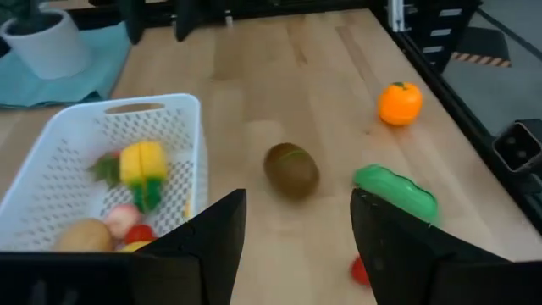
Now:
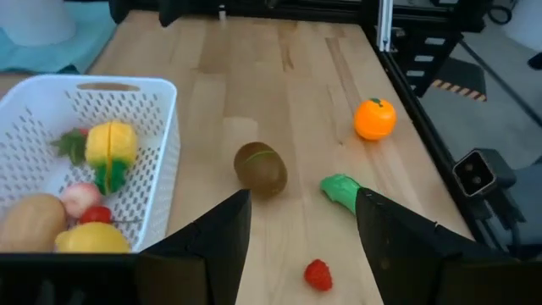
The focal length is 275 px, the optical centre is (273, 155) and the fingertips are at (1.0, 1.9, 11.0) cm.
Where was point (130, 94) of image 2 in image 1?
[155, 112]
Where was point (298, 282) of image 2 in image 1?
[344, 278]
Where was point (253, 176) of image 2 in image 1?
[286, 178]
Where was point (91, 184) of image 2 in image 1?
[129, 204]
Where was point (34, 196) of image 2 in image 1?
[79, 222]
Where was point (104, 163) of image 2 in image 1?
[139, 183]
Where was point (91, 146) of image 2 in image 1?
[125, 167]
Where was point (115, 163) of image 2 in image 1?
[149, 181]
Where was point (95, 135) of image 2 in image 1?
[126, 156]
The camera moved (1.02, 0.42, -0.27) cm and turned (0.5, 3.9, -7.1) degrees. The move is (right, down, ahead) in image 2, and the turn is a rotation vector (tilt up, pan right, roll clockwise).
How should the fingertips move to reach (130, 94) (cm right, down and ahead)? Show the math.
In image 1: (155, 112)
Lens distortion: small
Without the rotation = (155, 112) rotated by (-0.5, -3.9, 7.1) degrees = (139, 97)
Disparity in x = 139 - 130 = 9 px, too small to triangulate
Estimated depth ≈ 28.8 cm
Right of the camera = (x - centre x) · depth / focal length = (130 - 273) · 28.8 / 275 = -15.0 cm
Down from the camera = (y - centre y) · depth / focal length = (94 - 155) · 28.8 / 275 = -6.4 cm
From the fingertips = (right, down, depth) - fingertips = (-15.0, -6.4, 28.8) - (1.0, 1.9, 11.0) = (-16.0, -8.3, 17.8) cm
Between the fingers? no
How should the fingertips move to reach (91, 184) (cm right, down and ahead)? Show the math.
In image 1: (129, 204)
Lens distortion: small
Without the rotation = (129, 204) rotated by (-0.5, -3.9, 7.1) degrees = (99, 188)
Disparity in x = 99 - 91 = 8 px, too small to triangulate
Estimated depth ≈ 26.3 cm
Right of the camera ≈ -17.7 cm
Down from the camera ≈ 2.8 cm
From the fingertips = (right, down, depth) - fingertips = (-17.7, 2.8, 26.3) - (1.0, 1.9, 11.0) = (-18.7, 0.9, 15.3) cm
Between the fingers? no
